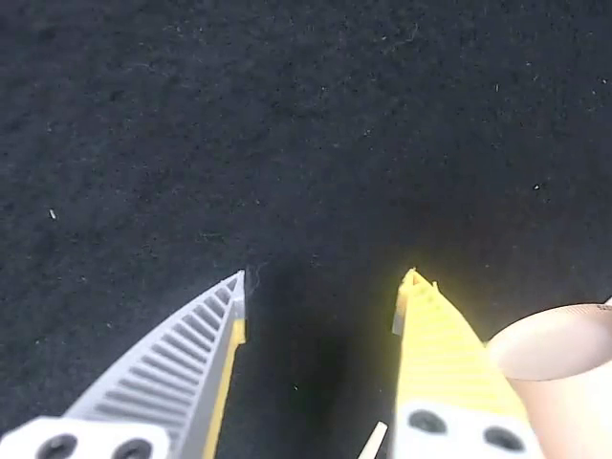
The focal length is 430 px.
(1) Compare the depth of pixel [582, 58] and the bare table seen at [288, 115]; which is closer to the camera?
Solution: The bare table seen at [288, 115]
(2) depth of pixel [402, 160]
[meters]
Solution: Approx. 0.168 m
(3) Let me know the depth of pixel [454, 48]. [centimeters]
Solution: Approx. 17.2 cm
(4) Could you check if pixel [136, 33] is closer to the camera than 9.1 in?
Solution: Yes
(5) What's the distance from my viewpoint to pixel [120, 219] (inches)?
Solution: Approx. 5.7 in
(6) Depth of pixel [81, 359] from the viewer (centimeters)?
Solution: Approx. 14.3 cm
